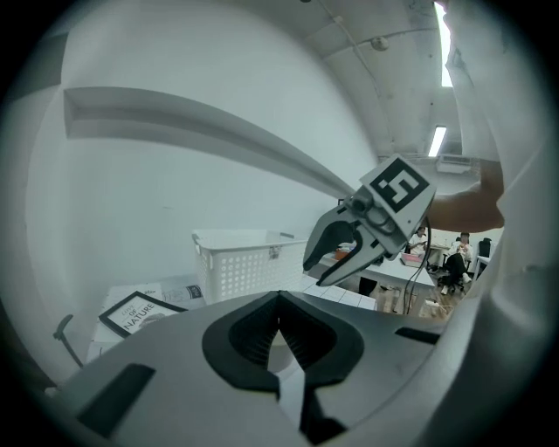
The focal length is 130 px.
Input: camera to pixel column 210, row 143 distance pls
Tell me briefly.
Output: 57.0 cm from the camera.
Input: Estimate the camera's range to pixel column 165, row 228. Answer in a sentence.
Output: It's about 49.8 cm away.
Input: What's the depth to pixel column 268, row 137? Tell me briefly.
Output: Depth: 66.3 cm.
Input: Which lies at the greater depth: pixel column 371, row 275 or pixel column 185, row 176? Answer in a sentence.
Output: Pixel column 371, row 275 is farther.
